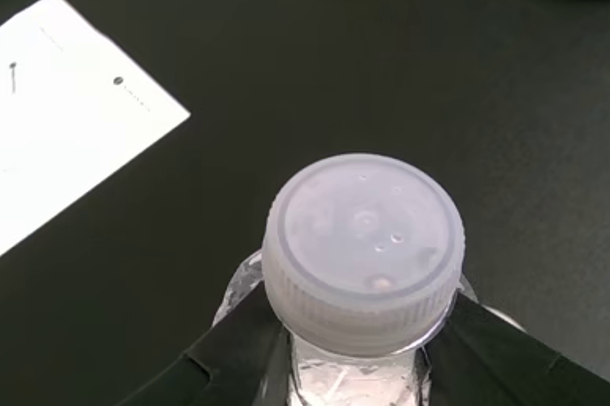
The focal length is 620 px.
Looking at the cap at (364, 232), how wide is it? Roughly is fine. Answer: Just about 0.03 metres.
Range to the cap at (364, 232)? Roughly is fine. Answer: I'd say 0.09 metres.
